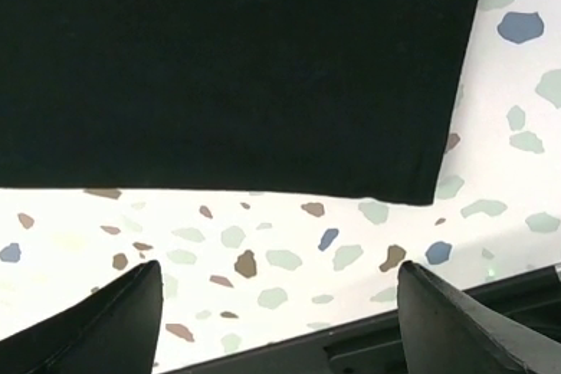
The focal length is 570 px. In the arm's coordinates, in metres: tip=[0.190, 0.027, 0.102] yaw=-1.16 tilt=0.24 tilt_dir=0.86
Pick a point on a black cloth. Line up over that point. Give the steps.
Black cloth: pixel (219, 20)
Spot straight below the gripper: (305, 104)
Gap right in the picture ≈ -0.032 m
Gap up in the picture ≈ 0.032 m
Picture right, in the arm's axes = (cos(yaw), sin(yaw)) = (cos(-1.16), sin(-1.16)) = (0.399, -0.917)
Picture up, in the arm's axes = (-sin(yaw), cos(yaw)) = (0.917, 0.399)
Move = gap right · picture right + gap up · picture up = -0.032 · (0.399, -0.917) + 0.032 · (0.917, 0.399) = (0.017, 0.042) m
Target = tip + move = (0.190, 0.027) + (0.017, 0.042) = (0.207, 0.069) m
Length of the move = √(0.017² + 0.042²) = 0.045 m
Lined up to begin with (within 0.02 m)? 0.045 ≥ 0.02, so no
